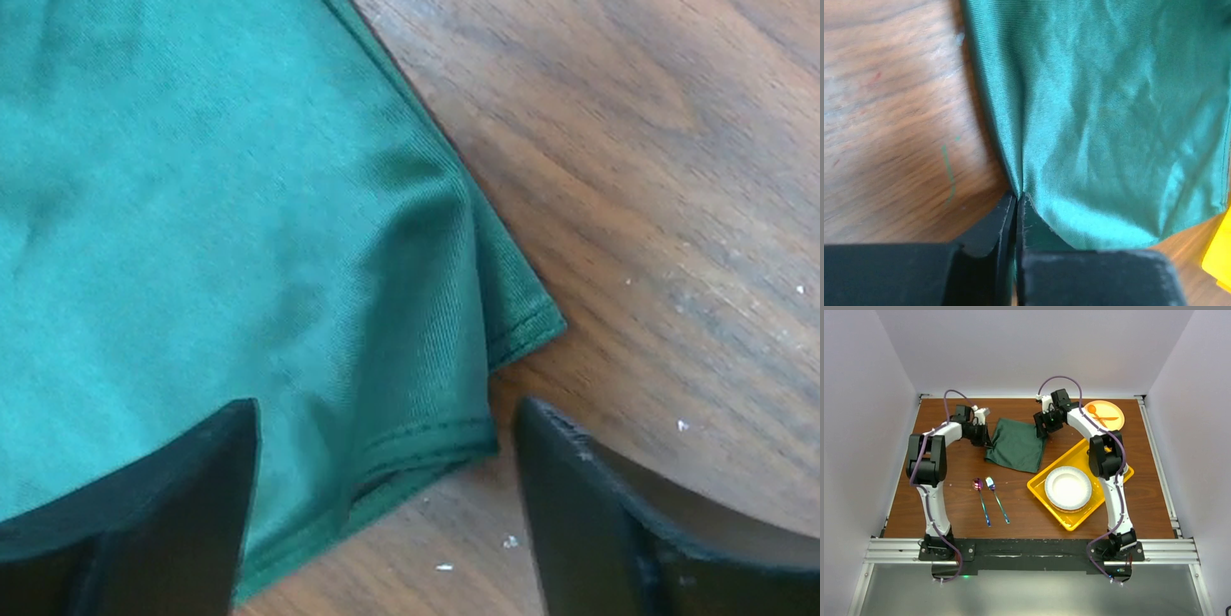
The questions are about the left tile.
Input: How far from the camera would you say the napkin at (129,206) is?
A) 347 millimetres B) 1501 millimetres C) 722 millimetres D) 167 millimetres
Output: D) 167 millimetres
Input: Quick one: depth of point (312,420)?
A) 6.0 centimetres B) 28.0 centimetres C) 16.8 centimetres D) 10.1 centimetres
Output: C) 16.8 centimetres
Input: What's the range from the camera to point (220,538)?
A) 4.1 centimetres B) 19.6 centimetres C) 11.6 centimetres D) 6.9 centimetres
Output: C) 11.6 centimetres
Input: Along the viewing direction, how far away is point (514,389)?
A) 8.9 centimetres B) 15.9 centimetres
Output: B) 15.9 centimetres
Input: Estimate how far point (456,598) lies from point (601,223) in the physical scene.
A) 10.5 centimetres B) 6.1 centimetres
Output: A) 10.5 centimetres
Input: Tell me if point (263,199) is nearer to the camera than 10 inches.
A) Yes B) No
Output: A) Yes
